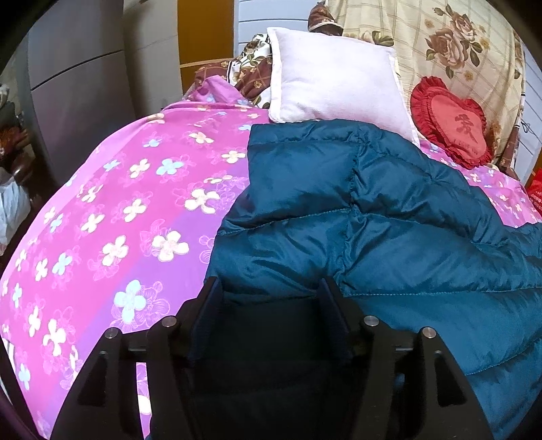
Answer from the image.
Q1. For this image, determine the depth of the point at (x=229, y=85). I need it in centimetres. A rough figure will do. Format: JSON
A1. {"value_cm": 48}

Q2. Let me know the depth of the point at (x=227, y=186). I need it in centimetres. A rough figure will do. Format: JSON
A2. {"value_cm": 26}

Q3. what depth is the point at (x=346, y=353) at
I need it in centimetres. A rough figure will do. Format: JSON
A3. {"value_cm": 6}

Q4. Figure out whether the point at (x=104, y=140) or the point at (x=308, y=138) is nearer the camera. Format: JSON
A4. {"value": "point at (x=308, y=138)"}

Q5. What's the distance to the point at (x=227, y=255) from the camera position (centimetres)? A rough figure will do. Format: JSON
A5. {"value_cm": 12}

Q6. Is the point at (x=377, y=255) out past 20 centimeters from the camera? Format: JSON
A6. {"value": false}

